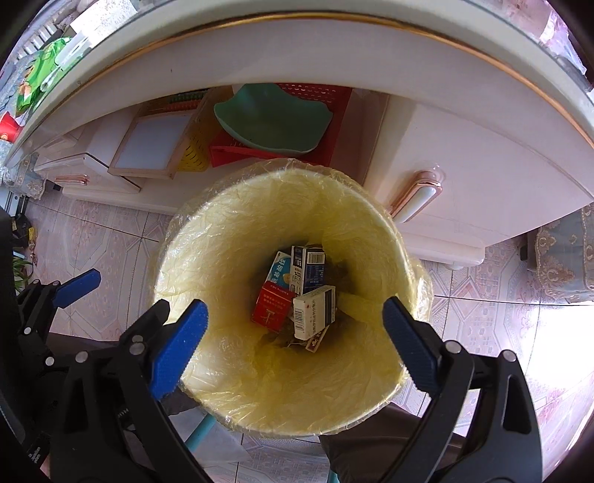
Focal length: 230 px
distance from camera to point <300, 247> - 14.5 inches
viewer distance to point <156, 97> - 3.9 inches
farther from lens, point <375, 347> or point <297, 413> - Point <375, 347>
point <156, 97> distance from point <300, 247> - 11.9 inches
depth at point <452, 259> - 13.8 inches
